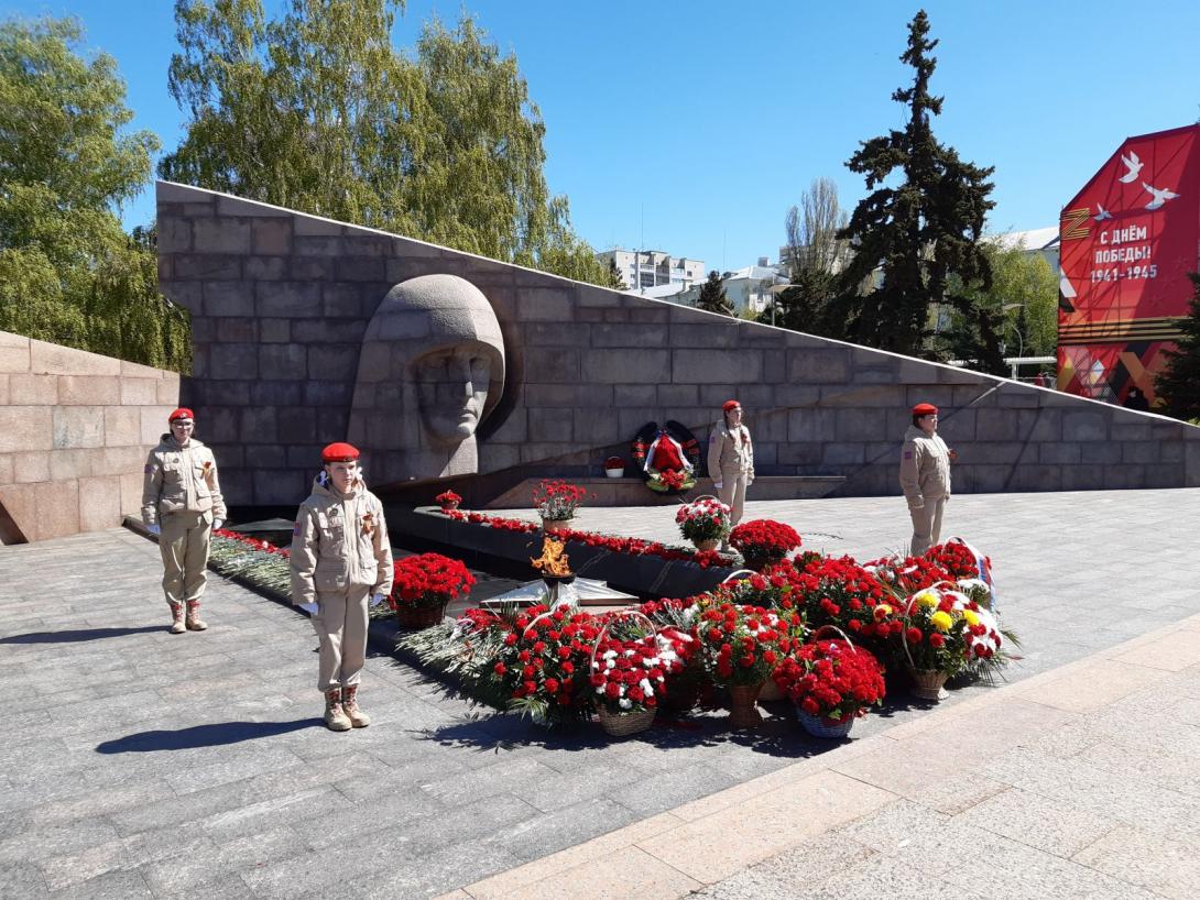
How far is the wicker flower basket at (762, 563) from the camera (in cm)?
859.4
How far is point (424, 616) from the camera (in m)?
7.332
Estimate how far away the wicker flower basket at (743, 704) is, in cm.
538.7
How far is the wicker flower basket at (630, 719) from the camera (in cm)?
518.4
